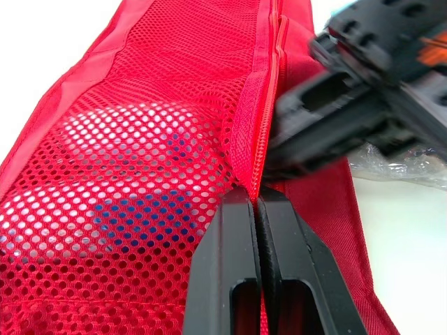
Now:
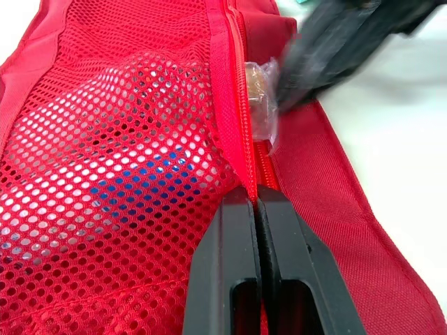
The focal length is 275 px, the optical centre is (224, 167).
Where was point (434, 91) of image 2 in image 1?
out of view
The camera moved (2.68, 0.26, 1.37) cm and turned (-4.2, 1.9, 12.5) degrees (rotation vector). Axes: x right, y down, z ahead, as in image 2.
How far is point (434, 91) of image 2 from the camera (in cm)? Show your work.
Match in image 1: out of view, so can't triangulate
Depth by eye ≈ 14.6 cm
